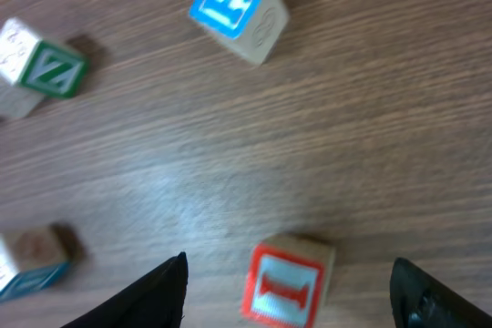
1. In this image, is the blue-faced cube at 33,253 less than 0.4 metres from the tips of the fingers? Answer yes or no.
yes
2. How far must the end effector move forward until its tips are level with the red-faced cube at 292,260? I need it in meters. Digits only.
0.016
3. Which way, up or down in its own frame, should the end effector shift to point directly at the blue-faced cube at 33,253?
down
